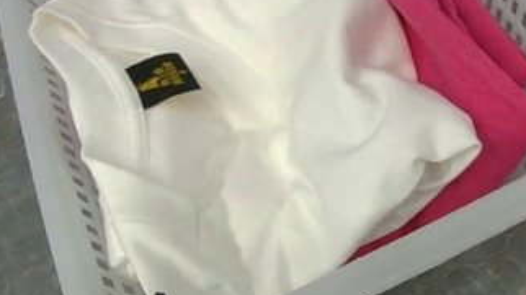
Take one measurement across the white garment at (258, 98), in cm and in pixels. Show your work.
True span ≈ 18.3 cm
Endpoints: (91, 173), (403, 35)
Span in the image = √((403 - 91)² + (173 - 35)²) = 341 px
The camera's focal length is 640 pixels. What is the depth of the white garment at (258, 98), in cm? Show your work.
Distance = focal length × true span / span in the image = 640 × 18.3 / 341 = 34.3 cm
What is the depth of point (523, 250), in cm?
36.3
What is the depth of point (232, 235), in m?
0.319
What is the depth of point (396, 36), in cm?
35.7
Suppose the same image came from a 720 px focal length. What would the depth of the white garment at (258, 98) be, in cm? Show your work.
Distance = focal length × true span / span in the image = 720 × 18.3 / 341 = 38.6 cm
